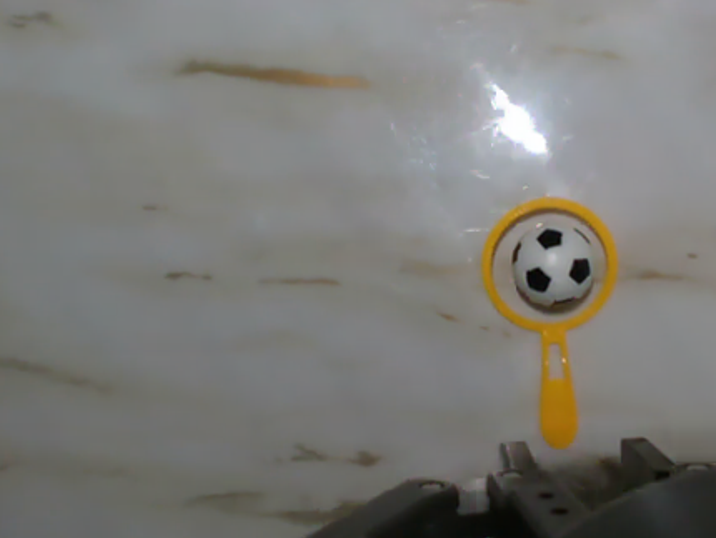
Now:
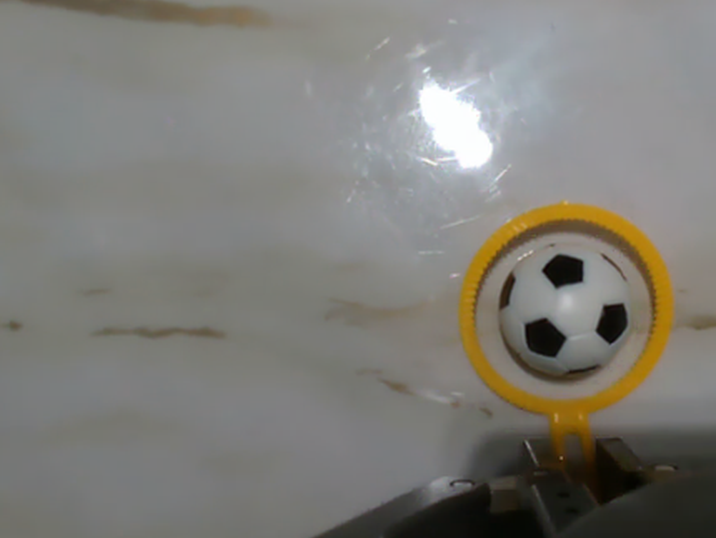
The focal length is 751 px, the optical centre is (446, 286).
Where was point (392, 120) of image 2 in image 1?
[444, 146]
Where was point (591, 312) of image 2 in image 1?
[566, 264]
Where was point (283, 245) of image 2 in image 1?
[375, 226]
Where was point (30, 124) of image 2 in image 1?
[216, 149]
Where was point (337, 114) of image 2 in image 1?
[409, 142]
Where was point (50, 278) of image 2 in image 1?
[228, 247]
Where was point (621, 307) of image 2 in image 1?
[586, 261]
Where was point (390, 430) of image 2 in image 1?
[443, 344]
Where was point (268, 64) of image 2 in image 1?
[366, 110]
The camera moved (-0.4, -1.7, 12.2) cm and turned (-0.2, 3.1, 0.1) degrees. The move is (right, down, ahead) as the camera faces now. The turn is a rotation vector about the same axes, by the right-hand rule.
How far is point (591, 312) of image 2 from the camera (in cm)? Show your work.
In image 1: (566, 264)
Lens distortion: small
Without the rotation = (566, 264) rotated by (0.2, -3.1, -0.1) degrees = (525, 261)
Shift in x = 525 - 591 = -66 px
Pixels from centre = 525 - 446 = 79 px
Depth = (focal length · move right - pixels from centre · move ahead) / shift = (751 · (-0.4) - 79 · 12.2) / (-66) = (-300.4 - 963.8) / (-66) = -1264.2 / (-66) = 19.2 cm
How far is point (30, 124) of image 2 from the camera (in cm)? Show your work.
In image 1: (216, 149)
Lens distortion: small
Without the rotation = (216, 149) rotated by (0.2, -3.1, -0.1) degrees = (170, 144)
Shift in x = 170 - 30 = 140 px
Pixels from centre = 170 - 446 = -276 px
Depth = (focal length · move right - pixels from centre · move ahead) / shift = (751 · (-0.4) - (-276) · 12.2) / 140 = (-300.4 - (-3367.2)) / 140 = 3066.8 / 140 = 21.9 cm
